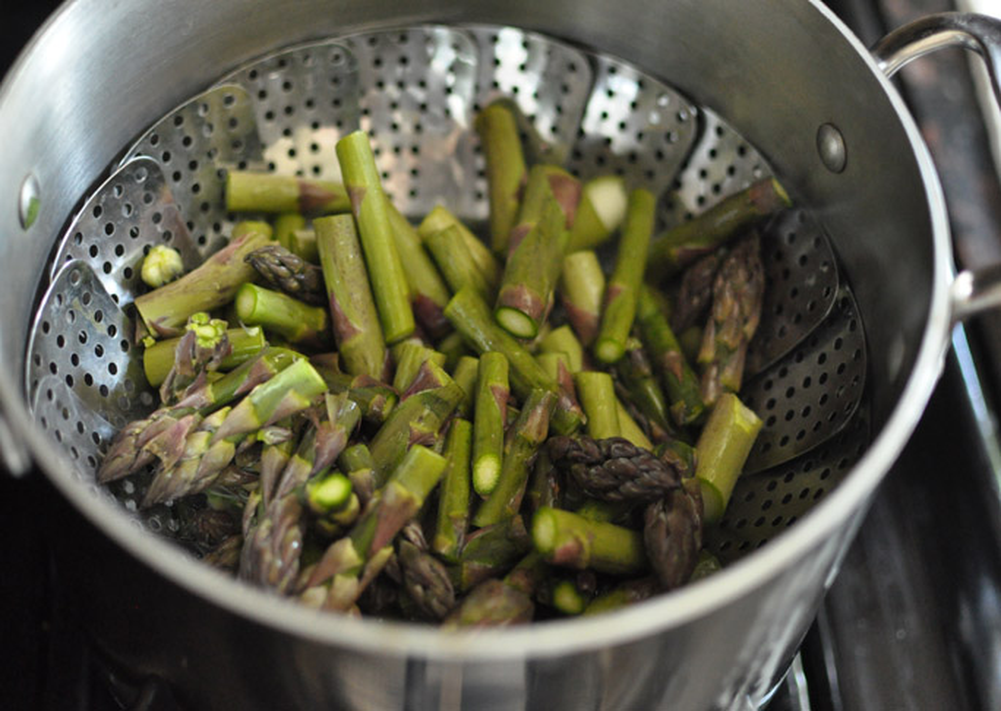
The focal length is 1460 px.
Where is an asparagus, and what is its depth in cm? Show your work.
Position in the image: (376, 236)
Edges: (350, 133), (401, 340)
Size in pixels = √((401 − 350)² + (340 − 133)²) = 213 px
Physical size ≈ 4.8 cm
Distance = focal length × physical size ÷ size in pixels = 1460 × 4.8 ÷ 213 = 32.9 cm
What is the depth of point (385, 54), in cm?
34.6
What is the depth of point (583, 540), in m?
0.290
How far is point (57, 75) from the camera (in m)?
0.292
